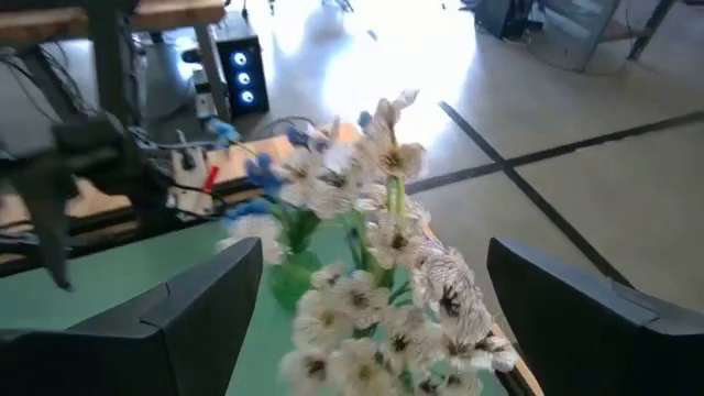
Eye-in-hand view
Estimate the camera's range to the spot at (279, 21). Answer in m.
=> 3.34
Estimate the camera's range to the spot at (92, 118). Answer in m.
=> 0.24
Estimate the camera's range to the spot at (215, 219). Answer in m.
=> 0.58
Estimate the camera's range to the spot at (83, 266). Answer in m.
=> 0.51
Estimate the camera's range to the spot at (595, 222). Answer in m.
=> 1.79
